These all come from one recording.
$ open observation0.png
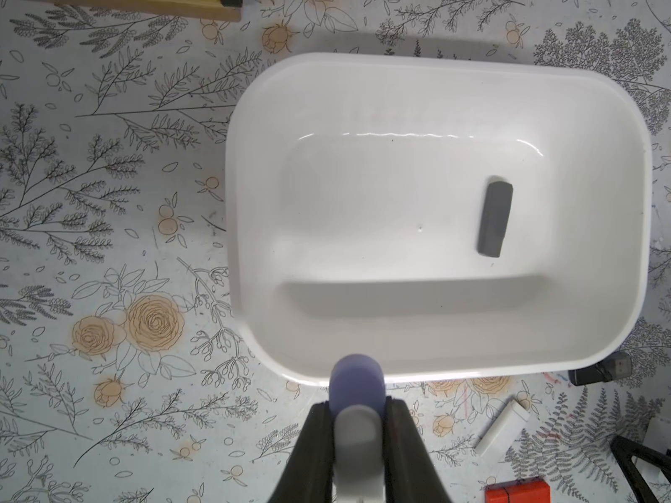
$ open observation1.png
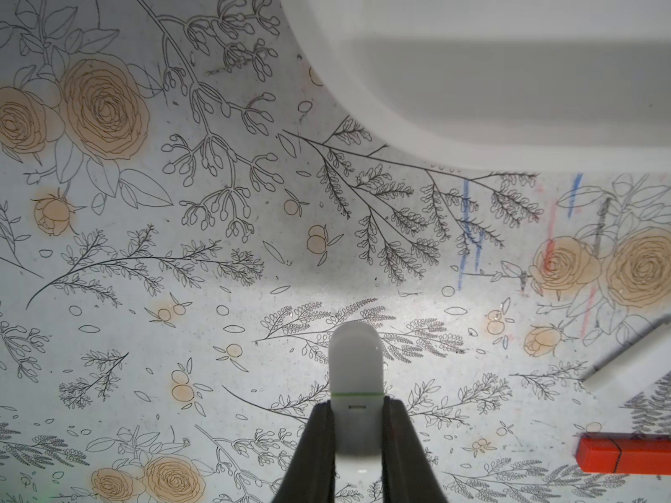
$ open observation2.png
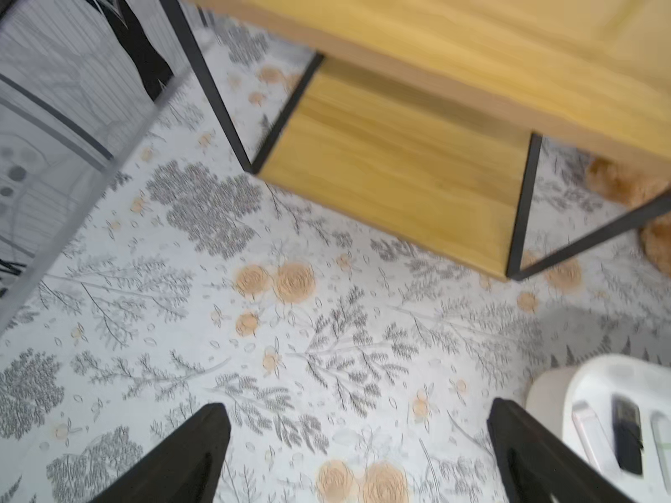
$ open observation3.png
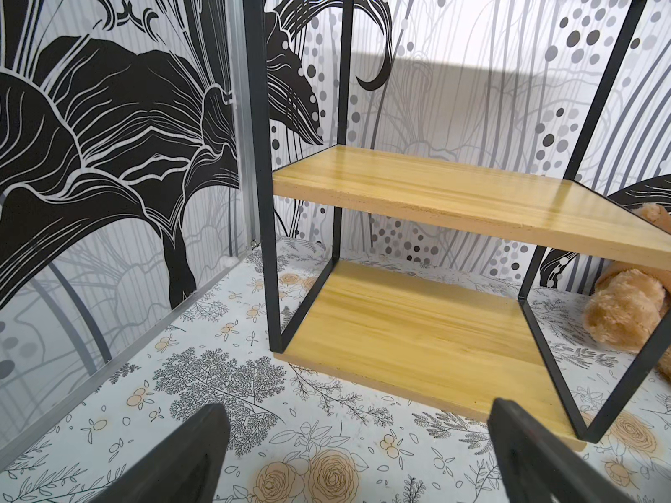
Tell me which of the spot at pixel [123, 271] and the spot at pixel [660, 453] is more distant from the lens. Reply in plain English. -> The spot at pixel [123, 271].
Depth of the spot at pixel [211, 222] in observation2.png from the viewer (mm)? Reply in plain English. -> Roughly 295 mm.
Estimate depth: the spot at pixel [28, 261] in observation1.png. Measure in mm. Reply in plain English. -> I'd estimate 151 mm.
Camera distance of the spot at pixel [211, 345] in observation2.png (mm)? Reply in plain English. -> Roughly 258 mm from the viewpoint.
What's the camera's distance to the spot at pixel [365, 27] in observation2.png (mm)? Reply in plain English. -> About 142 mm.
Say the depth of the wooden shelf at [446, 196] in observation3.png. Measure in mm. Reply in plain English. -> It's roughly 213 mm from the lens.
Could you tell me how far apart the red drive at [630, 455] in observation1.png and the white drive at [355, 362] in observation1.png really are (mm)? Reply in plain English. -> It's about 183 mm.
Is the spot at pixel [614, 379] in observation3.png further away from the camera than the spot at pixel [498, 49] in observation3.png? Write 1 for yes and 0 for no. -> 0
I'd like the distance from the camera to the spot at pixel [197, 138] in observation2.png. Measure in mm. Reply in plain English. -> Somewhere near 327 mm.
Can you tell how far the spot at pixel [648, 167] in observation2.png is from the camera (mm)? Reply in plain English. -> The camera is 124 mm from the spot at pixel [648, 167] in observation2.png.
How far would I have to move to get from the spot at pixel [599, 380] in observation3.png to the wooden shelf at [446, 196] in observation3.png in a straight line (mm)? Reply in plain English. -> My estimate is 280 mm.
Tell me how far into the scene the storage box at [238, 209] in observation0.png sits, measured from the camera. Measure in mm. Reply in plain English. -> It's roughly 155 mm from the lens.
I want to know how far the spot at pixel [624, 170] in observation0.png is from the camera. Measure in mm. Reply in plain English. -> Roughly 181 mm.
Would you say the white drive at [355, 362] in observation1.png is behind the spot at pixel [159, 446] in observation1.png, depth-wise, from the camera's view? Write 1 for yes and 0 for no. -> 0
